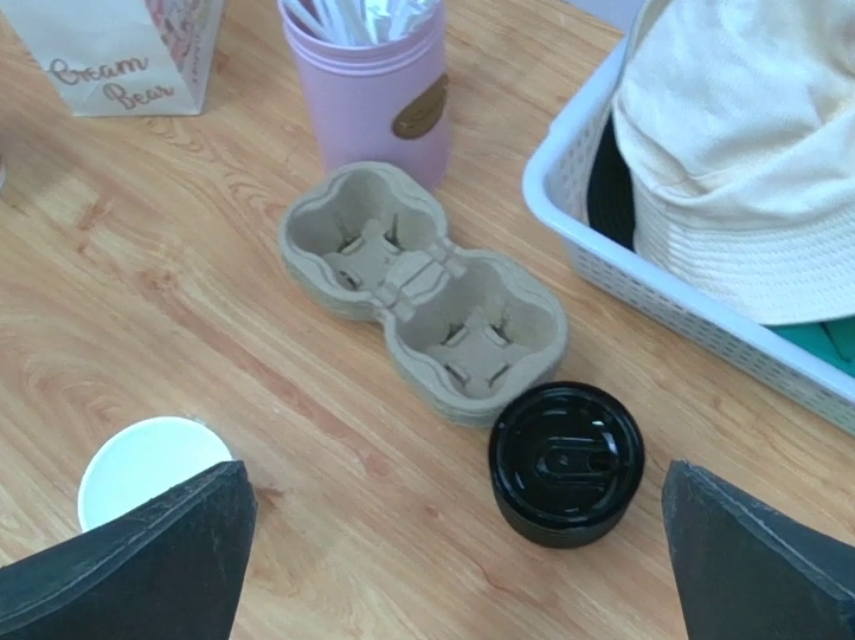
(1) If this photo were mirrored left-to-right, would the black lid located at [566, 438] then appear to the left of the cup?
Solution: yes
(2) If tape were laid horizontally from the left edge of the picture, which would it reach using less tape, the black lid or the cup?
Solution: the cup
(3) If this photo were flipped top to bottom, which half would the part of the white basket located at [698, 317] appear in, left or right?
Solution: right
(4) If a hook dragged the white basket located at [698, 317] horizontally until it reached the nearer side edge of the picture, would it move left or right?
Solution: right
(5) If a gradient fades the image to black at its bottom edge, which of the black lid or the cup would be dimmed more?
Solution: the black lid
